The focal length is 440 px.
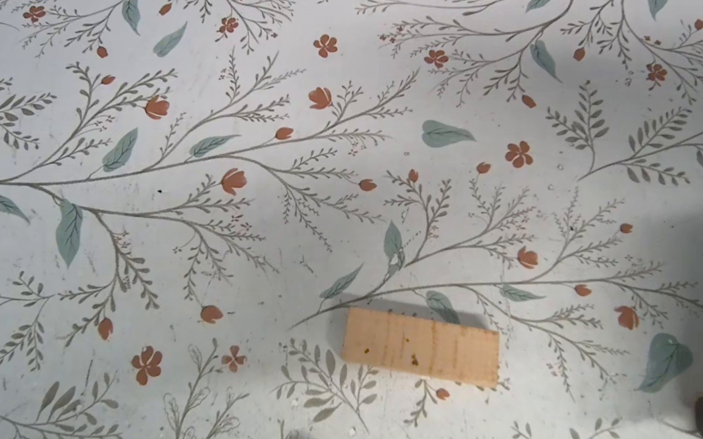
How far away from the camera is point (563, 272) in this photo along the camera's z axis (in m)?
0.243

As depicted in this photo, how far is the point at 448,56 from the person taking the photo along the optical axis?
0.295 m

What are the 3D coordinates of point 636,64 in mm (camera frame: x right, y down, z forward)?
(183, -93, 289)

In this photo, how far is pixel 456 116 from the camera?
0.279 m

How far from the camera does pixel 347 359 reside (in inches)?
8.55

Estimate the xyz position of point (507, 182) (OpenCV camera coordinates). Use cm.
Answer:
(9.2, -2.0, 26.2)

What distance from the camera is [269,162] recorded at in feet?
0.890

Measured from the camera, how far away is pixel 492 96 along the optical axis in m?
0.283

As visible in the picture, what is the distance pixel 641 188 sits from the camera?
259 millimetres

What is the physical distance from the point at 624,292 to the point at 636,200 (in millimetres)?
53

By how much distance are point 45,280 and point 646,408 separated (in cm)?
32.3

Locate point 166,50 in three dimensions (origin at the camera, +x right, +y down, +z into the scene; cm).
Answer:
(-12.7, -10.8, 30.4)

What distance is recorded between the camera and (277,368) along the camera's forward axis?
229 mm

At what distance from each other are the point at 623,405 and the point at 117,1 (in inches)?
15.56

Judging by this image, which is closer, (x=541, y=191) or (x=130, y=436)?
(x=130, y=436)

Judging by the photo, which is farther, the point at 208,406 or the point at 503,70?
the point at 503,70

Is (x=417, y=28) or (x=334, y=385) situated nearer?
(x=334, y=385)

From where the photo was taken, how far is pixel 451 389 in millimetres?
224

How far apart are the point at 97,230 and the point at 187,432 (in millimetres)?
121

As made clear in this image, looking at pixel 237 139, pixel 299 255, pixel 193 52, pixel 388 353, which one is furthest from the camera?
pixel 193 52

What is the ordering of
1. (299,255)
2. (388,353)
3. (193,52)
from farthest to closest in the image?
(193,52), (299,255), (388,353)

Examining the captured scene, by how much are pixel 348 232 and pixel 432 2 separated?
0.169m

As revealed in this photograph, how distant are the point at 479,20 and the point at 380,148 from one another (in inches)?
4.54
